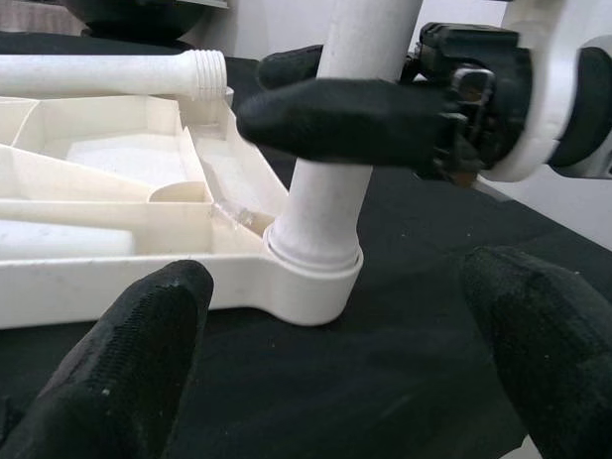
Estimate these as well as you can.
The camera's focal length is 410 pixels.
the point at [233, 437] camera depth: 172 millimetres
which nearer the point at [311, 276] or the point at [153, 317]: the point at [153, 317]
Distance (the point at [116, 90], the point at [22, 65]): 76 millimetres
